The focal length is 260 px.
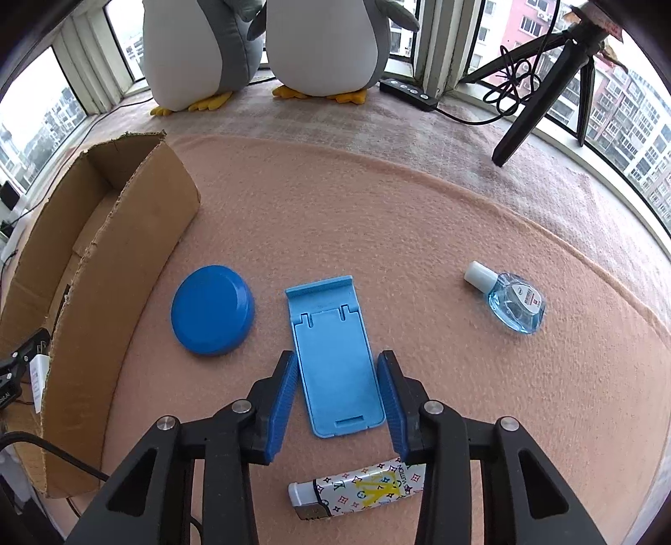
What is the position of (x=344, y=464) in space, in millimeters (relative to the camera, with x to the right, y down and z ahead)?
(4, 86, 108)

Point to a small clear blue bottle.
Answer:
(513,299)

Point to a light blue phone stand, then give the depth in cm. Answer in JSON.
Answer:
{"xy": [335, 356], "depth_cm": 12.3}

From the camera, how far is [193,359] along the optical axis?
0.128 m

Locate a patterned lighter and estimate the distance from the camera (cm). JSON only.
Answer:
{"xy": [360, 488], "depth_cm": 9.4}

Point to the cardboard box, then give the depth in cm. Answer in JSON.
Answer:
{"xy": [126, 268], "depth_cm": 11.0}

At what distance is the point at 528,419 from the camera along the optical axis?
4.28 inches

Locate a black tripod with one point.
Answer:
(541, 88)

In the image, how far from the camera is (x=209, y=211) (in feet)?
0.539

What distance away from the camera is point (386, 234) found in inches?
6.01

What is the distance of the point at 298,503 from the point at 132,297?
0.482 feet

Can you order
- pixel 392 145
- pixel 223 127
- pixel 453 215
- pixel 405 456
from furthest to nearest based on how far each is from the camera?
pixel 223 127 → pixel 392 145 → pixel 453 215 → pixel 405 456

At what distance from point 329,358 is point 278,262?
63 millimetres

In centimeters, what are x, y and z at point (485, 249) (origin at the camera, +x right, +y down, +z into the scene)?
(9.7, -2.7, 14.9)

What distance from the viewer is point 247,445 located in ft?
0.207

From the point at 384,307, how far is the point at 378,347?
22 mm

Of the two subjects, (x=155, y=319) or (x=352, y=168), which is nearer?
(x=155, y=319)

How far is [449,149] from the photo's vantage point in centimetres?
18.7

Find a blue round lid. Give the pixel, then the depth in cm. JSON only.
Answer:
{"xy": [211, 310], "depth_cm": 12.4}

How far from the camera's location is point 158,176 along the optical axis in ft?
0.362

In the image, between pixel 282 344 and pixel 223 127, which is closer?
pixel 282 344

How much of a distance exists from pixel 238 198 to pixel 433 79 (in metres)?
0.244

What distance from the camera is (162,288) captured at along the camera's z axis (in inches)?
5.67
